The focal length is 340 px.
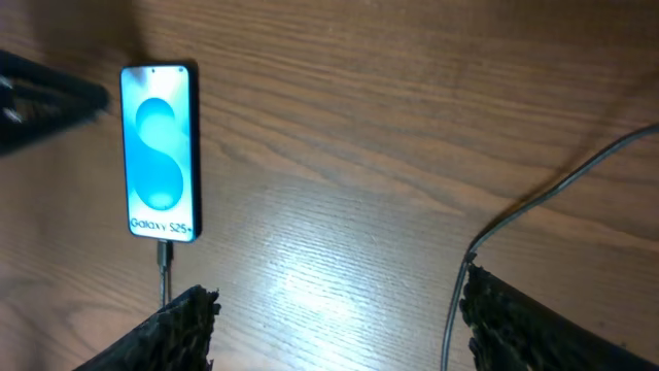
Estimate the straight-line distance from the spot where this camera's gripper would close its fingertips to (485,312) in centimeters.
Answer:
4.1

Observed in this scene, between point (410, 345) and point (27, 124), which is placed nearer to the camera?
point (27, 124)

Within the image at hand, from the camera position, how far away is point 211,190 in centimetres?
29.9

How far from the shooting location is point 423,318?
27.1 cm

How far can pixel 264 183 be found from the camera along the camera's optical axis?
0.286 m

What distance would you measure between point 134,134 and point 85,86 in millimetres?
56

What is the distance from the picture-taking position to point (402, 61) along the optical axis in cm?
24.7

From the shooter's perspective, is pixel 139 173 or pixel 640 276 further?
pixel 139 173

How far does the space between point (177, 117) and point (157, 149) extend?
37 millimetres

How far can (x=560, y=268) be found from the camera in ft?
0.796

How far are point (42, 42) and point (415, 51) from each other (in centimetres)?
34.9

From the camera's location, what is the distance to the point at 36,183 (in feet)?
1.136

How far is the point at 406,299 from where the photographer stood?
272 millimetres

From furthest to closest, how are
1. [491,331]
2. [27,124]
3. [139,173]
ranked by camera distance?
[139,173] → [27,124] → [491,331]

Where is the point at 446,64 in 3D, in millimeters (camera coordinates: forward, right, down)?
(241, 87, -86)

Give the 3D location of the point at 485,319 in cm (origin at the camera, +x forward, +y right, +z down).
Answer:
(7.8, 3.8, 3.2)

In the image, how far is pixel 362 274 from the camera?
27.8 cm

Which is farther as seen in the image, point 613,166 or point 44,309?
point 44,309

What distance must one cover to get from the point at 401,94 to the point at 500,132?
7.7 centimetres

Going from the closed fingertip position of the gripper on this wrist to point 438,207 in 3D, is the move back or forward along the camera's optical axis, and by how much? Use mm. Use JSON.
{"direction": "forward", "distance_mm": 161}

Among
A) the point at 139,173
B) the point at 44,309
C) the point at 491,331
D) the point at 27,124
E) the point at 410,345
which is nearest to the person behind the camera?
the point at 491,331

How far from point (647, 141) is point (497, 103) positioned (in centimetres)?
9.7

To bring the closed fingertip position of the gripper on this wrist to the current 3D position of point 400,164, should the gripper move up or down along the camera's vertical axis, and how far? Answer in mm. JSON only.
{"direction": "up", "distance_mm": 50}

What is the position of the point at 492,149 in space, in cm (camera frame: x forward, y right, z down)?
(24.2, 12.1, -2.5)

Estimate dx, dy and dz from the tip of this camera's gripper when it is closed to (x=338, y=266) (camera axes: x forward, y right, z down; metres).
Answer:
(0.187, 0.010, 0.035)

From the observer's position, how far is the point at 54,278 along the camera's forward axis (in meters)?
0.360
